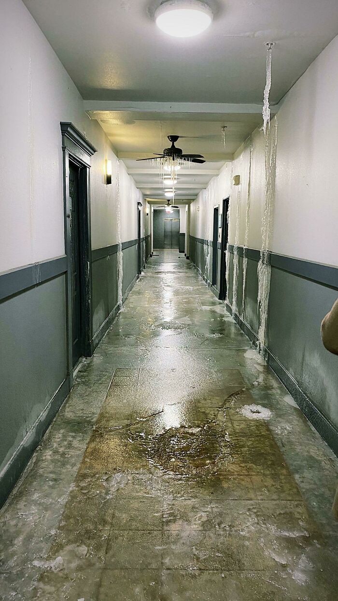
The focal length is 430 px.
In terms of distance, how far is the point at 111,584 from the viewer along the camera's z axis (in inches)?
58.9

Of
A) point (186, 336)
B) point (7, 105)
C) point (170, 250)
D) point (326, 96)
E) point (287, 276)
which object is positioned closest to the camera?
point (7, 105)

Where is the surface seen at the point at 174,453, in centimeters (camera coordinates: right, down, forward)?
(3, 85, 238)

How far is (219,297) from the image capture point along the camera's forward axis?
24.6ft

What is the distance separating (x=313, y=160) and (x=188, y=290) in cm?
588

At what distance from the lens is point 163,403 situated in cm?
302

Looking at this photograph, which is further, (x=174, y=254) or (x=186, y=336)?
(x=174, y=254)

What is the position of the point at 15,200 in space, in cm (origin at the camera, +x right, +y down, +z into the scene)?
(-76, -49, 211)

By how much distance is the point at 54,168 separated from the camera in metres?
2.84

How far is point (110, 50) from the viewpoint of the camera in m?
2.71

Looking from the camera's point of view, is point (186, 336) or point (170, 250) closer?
point (186, 336)

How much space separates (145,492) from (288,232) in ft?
7.53

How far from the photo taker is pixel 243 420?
2.77m

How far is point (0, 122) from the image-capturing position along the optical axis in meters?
1.89

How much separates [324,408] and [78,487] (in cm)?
149

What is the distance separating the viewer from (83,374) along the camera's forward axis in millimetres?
3637

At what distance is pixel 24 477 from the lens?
7.02 feet

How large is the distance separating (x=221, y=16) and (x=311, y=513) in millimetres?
2508

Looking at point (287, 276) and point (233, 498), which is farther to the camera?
point (287, 276)

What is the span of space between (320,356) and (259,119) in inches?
96.1

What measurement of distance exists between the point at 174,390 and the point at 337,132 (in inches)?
81.1

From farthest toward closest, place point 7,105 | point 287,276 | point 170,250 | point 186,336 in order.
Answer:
point 170,250
point 186,336
point 287,276
point 7,105

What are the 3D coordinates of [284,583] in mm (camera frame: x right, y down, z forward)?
(408, 1003, 1513)
